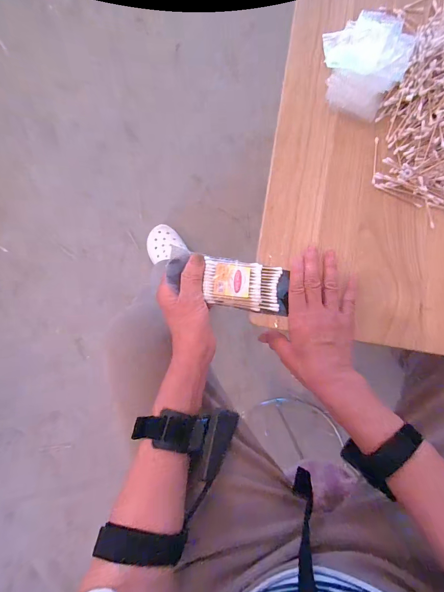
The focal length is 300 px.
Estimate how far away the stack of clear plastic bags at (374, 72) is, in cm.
43.3
